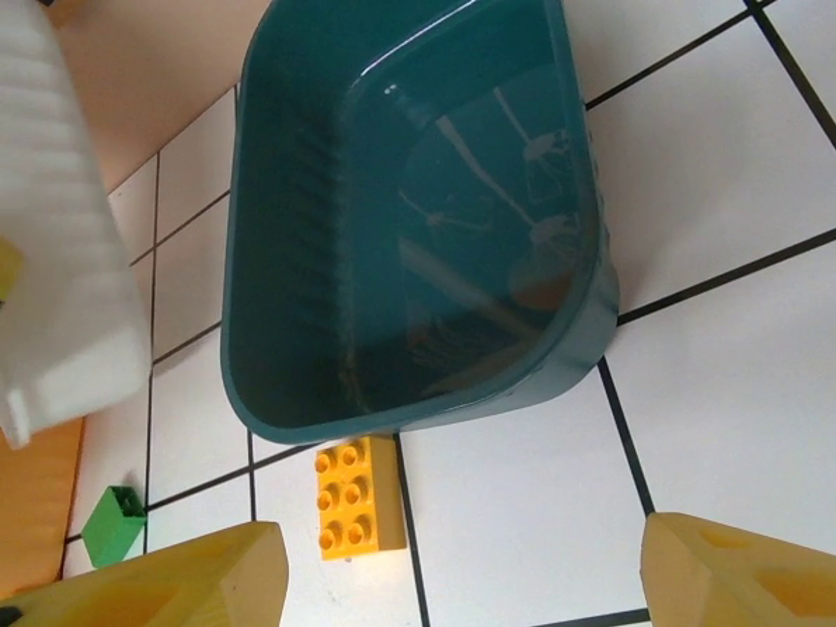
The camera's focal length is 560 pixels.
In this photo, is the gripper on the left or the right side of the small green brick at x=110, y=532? Right.
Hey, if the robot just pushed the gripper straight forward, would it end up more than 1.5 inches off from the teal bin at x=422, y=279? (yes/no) No.
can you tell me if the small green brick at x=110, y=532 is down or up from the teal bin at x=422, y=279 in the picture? Down.
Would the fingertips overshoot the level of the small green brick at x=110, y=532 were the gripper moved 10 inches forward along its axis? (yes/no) Yes.
